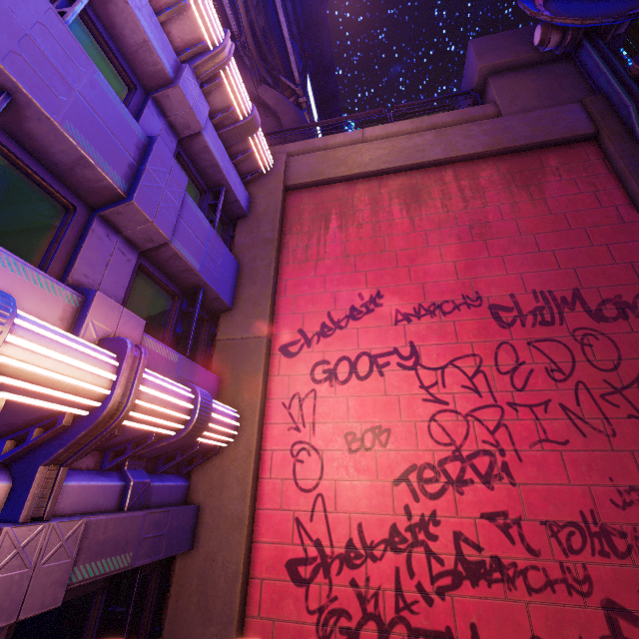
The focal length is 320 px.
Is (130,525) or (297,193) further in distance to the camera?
(297,193)

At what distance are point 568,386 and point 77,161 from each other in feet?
27.2

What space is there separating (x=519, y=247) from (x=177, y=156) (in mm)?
7828

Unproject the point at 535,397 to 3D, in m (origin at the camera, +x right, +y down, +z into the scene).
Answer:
(3.84, 1.39, 5.68)

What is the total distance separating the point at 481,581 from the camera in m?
4.75

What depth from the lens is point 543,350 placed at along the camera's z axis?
19.7 ft

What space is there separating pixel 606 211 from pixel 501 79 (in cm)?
613

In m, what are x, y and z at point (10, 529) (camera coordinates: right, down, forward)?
(-2.75, 1.87, 2.84)

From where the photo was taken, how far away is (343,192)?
9039 mm

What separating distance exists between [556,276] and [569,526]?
14.9 ft

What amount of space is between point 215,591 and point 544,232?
9.42 metres

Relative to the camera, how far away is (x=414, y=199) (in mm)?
8352

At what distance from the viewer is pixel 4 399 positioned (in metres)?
2.76

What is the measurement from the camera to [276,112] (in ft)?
61.4

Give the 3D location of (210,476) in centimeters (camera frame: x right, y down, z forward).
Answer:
(-205, 294, 598)

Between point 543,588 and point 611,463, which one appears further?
point 611,463

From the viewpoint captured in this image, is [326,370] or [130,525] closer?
[130,525]

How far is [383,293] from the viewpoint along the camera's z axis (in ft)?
24.0

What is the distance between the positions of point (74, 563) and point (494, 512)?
225 inches

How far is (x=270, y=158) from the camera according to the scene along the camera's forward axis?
961 cm

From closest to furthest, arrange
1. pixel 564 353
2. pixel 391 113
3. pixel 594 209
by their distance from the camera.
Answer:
pixel 564 353, pixel 594 209, pixel 391 113

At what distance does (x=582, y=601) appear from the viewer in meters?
4.43

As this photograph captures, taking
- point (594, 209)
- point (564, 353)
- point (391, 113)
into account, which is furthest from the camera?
point (391, 113)
